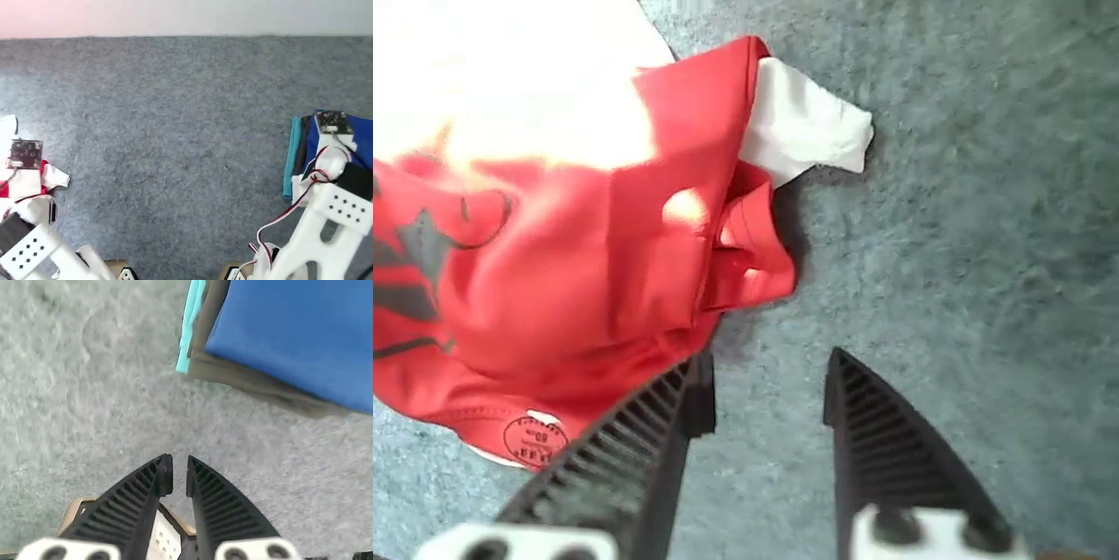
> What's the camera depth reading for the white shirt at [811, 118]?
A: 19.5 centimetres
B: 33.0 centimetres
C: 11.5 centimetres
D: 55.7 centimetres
A
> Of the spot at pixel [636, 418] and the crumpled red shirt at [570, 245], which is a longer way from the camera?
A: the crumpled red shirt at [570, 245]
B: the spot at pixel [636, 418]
A
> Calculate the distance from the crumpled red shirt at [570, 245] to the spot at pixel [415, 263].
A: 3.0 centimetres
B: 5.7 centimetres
B
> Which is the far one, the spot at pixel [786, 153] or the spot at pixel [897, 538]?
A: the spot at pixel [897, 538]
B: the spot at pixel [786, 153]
B
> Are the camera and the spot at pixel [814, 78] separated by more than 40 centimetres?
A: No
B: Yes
A
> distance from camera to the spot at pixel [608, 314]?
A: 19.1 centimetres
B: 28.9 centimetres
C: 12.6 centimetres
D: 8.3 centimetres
A
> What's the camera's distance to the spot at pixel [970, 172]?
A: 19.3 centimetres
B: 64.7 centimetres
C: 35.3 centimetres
A
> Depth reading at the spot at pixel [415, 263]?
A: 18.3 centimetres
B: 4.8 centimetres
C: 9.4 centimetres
A
